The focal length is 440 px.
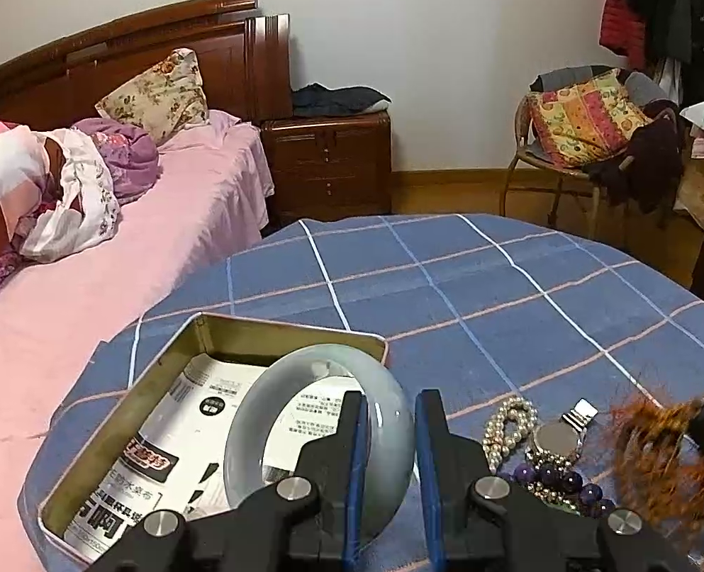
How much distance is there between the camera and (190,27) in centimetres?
162.1

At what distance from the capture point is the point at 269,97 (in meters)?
1.739

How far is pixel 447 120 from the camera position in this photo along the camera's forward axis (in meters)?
2.106

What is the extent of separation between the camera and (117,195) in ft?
3.489

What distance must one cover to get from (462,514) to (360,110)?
1.886 metres

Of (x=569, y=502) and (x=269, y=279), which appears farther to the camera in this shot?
(x=269, y=279)

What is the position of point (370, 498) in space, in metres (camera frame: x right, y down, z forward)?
(0.004, 0.056, 0.105)

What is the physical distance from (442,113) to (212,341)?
6.770ft

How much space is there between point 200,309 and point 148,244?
586mm

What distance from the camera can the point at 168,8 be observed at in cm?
157.7

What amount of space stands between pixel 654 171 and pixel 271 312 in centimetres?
131.8

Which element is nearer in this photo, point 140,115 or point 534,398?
point 534,398

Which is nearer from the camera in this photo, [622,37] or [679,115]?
[679,115]

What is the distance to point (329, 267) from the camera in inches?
16.96

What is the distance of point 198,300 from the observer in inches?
15.56

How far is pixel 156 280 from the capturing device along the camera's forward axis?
0.747m

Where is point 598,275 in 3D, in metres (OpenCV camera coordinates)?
(0.247, -0.011, 0.391)

